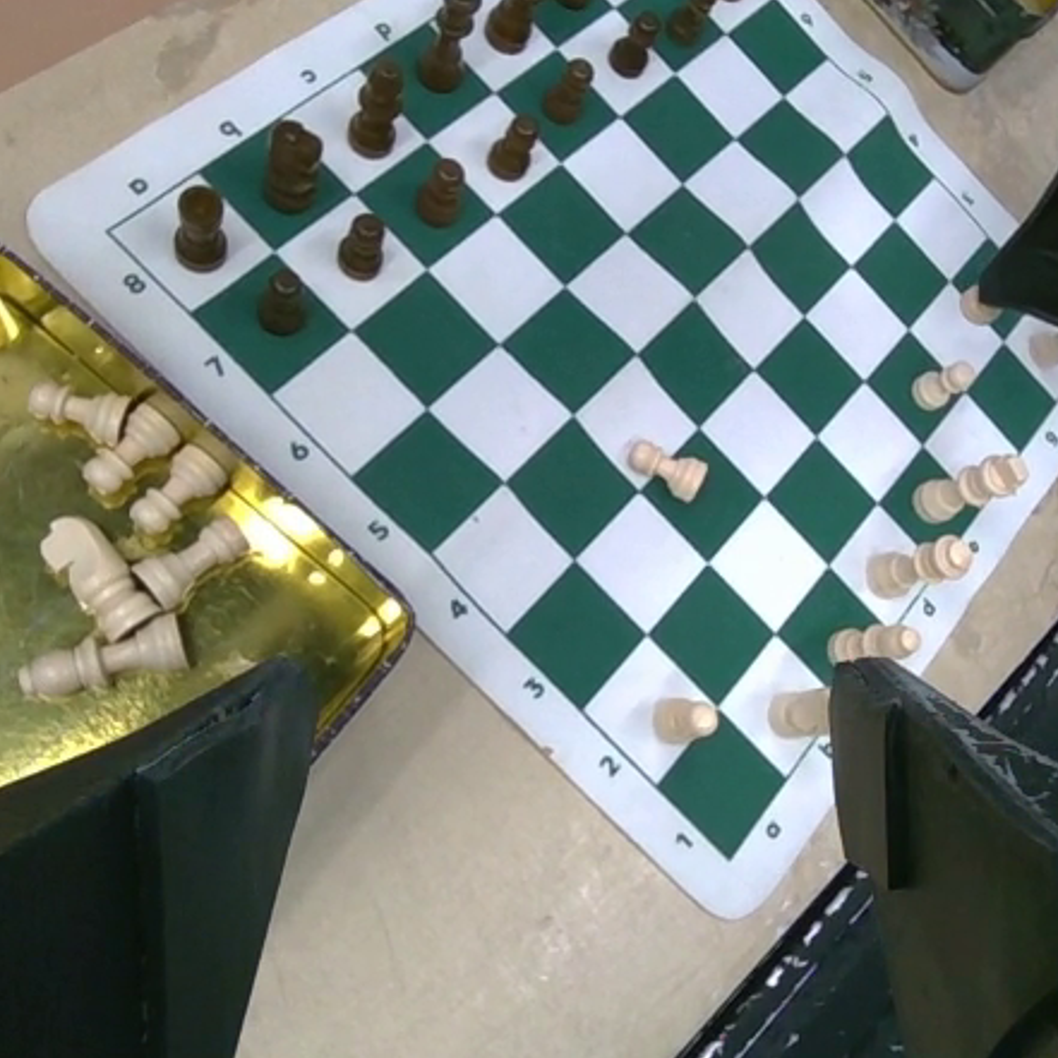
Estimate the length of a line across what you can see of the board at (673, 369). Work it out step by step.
True size ≈ 33.3 cm
Edges: (322, 25), (944, 634)
Size in pixels = √((944 - 322)² + (634 - 25)²) = 870 px
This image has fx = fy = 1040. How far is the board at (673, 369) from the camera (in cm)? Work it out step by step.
Distance from the camera = focal length · true size / size in pixels = 1040 · 33.3 / 870 = 39.8 cm
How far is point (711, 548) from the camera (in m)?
0.385
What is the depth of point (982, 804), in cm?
9.4
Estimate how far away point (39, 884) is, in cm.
7.8
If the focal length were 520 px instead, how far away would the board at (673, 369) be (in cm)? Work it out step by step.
Distance from the camera = focal length · true size / size in pixels = 520 · 33.3 / 870 = 19.9 cm
